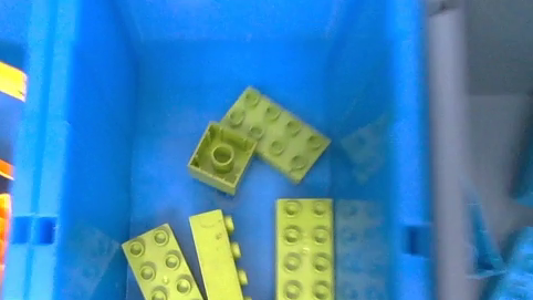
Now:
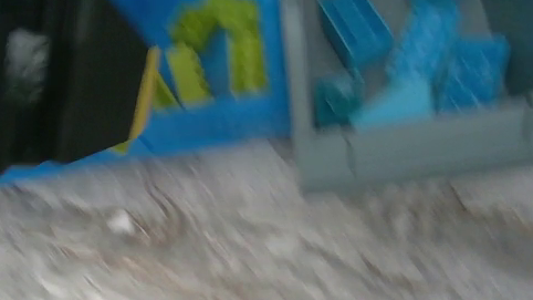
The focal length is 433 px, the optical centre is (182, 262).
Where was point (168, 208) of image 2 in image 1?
out of view
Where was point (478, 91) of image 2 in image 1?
out of view
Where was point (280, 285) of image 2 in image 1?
out of view
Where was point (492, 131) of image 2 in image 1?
out of view
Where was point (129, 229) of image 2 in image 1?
out of view
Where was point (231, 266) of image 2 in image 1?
out of view
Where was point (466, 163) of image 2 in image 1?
out of view
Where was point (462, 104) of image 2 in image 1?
out of view
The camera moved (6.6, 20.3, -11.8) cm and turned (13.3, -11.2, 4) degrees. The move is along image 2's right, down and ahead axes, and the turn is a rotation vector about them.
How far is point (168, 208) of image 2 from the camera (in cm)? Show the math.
Same point in image 1: out of view, so can't triangulate
Depth ~ 34.8 cm
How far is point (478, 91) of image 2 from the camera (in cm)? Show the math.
Same point in image 1: out of view, so can't triangulate
Depth ~ 27.7 cm
